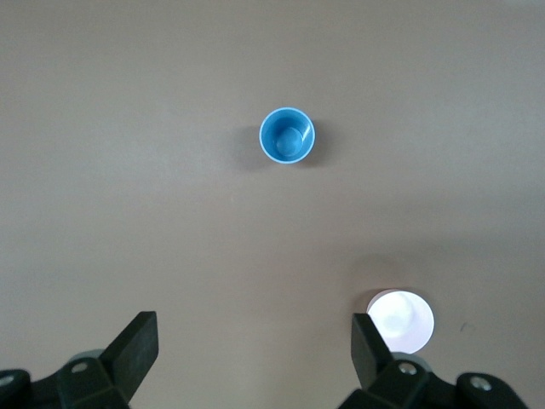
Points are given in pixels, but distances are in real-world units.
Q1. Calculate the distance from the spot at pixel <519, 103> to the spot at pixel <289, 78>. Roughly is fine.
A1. 40 cm

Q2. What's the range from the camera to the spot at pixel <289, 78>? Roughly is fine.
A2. 59 cm

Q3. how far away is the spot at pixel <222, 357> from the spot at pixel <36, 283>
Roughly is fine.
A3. 40 cm

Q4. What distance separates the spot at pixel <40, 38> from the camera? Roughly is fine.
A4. 60 cm

